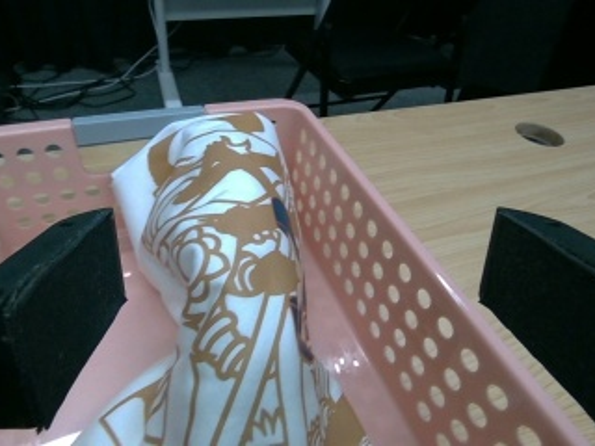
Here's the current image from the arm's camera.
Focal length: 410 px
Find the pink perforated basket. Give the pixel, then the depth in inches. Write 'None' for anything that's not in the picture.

x=395, y=279, 8 inches

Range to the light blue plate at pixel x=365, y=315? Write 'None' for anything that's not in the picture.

None

